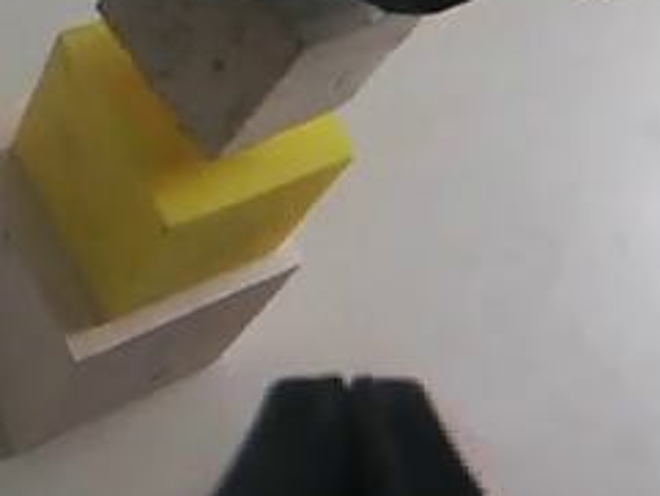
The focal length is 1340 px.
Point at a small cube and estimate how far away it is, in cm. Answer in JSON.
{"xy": [160, 220], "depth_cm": 33.0}
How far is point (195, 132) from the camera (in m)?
0.318
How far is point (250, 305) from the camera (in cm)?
42.1
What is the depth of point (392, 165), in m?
0.543
